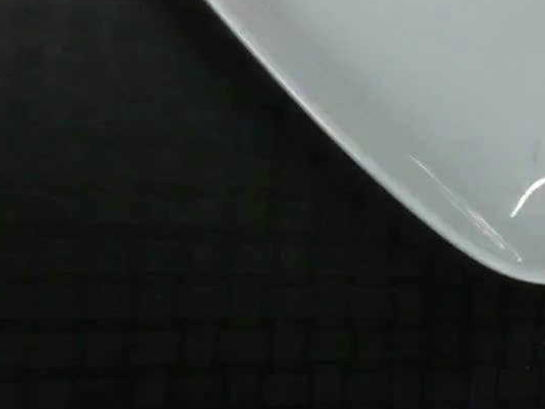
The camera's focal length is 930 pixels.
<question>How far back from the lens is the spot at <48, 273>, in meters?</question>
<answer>0.209</answer>
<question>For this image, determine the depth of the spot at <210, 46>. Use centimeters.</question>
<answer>22.2</answer>
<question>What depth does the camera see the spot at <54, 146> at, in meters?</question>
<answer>0.211</answer>
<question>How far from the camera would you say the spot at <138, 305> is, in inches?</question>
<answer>8.5</answer>
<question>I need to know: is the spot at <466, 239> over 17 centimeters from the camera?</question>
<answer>yes</answer>
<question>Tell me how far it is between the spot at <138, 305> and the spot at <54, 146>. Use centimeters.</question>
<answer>4.0</answer>
